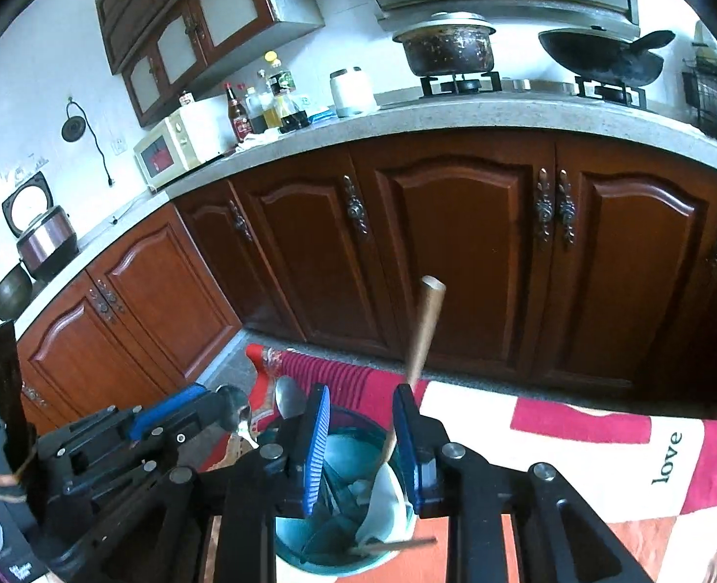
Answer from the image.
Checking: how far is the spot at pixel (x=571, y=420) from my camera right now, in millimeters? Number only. 214
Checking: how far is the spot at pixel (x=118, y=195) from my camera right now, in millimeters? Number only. 1134
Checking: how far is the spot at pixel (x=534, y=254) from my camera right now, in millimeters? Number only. 532
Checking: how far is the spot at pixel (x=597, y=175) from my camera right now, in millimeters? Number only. 372
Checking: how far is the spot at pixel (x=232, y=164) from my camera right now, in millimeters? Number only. 717
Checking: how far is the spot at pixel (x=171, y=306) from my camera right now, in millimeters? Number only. 1016
